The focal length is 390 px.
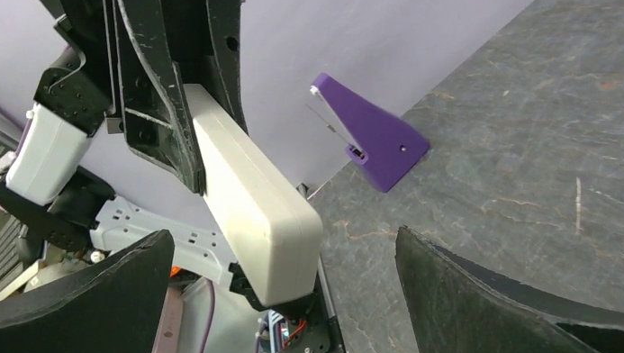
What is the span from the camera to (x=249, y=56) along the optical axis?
70.4cm

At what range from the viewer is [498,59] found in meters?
0.652

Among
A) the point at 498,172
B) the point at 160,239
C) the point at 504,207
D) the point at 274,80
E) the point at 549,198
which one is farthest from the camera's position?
the point at 274,80

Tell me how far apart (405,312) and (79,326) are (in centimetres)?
44.8

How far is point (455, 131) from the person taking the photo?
616 mm

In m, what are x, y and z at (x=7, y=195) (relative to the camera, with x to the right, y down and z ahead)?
(-0.354, 0.022, 0.425)

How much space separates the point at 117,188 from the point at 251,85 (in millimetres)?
357

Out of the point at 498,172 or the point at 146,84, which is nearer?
the point at 146,84

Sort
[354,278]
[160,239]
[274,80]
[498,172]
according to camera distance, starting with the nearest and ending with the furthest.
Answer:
[160,239]
[498,172]
[354,278]
[274,80]

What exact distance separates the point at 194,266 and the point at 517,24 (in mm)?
640

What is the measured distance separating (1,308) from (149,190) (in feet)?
2.576

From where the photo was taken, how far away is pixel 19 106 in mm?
680

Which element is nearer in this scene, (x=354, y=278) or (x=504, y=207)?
(x=504, y=207)

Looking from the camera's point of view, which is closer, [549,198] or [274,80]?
[549,198]

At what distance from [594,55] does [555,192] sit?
211 mm

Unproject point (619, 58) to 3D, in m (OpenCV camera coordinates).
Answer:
(0.366, -0.141, 0.493)

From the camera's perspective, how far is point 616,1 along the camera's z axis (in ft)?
1.813

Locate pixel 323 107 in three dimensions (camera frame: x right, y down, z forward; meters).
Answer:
(0.016, -0.104, 0.597)

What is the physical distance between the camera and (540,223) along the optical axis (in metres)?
0.429

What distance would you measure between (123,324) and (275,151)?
716 millimetres

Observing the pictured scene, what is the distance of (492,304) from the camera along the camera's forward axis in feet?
0.263

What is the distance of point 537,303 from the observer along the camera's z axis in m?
0.079

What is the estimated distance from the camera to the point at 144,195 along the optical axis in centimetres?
80.8
